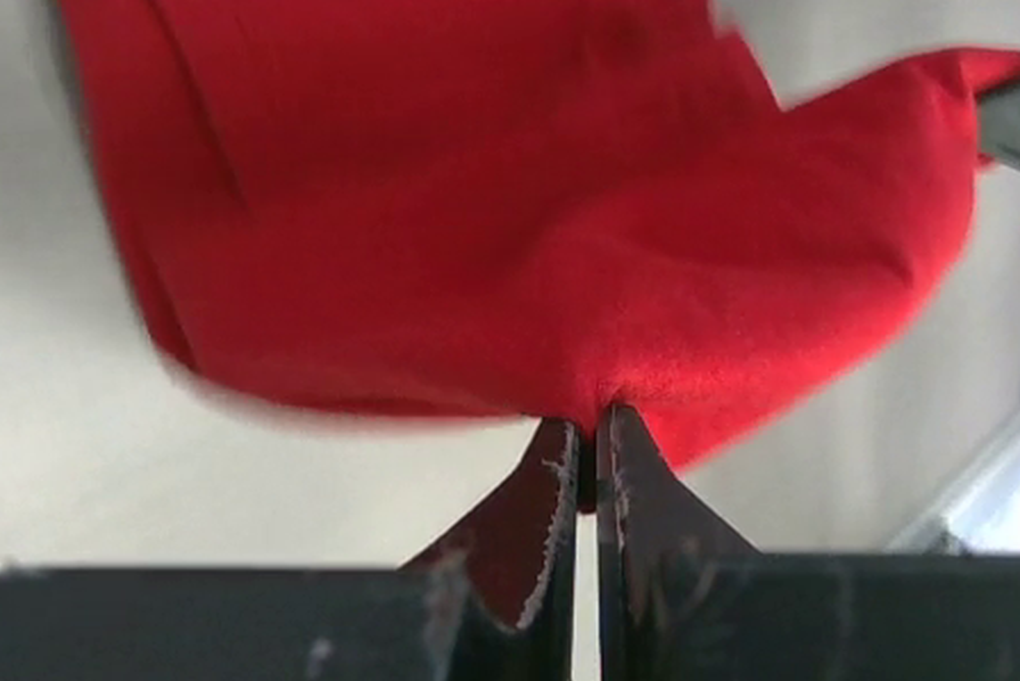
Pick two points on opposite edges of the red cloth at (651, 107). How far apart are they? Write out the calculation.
Actual span ≈ 23.5 cm
Edges: (87, 107), (973, 107)
Span in the image = 973 − 87 = 886 px
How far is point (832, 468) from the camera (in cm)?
54.6
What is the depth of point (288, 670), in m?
0.031
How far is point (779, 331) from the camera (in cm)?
18.6
